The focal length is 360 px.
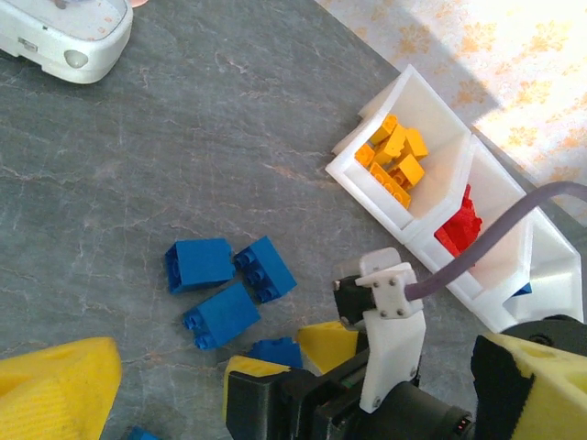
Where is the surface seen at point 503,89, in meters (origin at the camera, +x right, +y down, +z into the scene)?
(0.360, -0.220, 0.599)

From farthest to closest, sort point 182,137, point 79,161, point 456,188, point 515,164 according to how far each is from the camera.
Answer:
1. point 515,164
2. point 456,188
3. point 182,137
4. point 79,161

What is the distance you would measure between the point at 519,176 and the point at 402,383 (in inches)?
25.70

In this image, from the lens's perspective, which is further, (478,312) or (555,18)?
(555,18)

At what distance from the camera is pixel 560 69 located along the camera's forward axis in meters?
0.554

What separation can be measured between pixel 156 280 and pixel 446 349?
1.067 feet

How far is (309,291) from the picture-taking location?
33.6 centimetres

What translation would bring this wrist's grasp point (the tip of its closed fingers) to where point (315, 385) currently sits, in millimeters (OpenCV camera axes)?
(13, 50, 91)

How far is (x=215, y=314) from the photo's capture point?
24.9 centimetres

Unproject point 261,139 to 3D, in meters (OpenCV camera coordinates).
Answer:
(-0.028, -0.083, 0.370)

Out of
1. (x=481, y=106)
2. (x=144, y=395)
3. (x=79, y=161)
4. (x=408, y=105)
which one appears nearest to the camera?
(x=144, y=395)

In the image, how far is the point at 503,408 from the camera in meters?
0.081

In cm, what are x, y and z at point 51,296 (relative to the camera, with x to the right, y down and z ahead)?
(-15.2, 4.8, 22.9)

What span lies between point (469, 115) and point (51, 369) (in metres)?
0.724

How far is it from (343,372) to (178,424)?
12.5 cm

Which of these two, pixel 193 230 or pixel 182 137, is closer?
pixel 193 230

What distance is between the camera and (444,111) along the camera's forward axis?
1.457 feet

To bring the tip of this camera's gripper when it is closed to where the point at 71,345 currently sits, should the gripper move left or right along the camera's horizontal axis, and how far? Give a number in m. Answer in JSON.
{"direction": "left", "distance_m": 0.053}

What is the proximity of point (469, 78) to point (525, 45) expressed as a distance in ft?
0.278

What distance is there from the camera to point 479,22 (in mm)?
524

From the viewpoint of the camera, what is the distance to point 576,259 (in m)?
0.491

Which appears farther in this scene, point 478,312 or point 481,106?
point 481,106

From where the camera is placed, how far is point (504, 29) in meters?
0.525

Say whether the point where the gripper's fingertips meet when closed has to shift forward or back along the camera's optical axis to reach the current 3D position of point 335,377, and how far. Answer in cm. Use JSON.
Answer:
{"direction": "forward", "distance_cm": 10.0}

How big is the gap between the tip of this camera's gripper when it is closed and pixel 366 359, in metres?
0.136

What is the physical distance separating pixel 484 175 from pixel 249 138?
1.053 feet

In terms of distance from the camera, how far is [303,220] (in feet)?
1.188
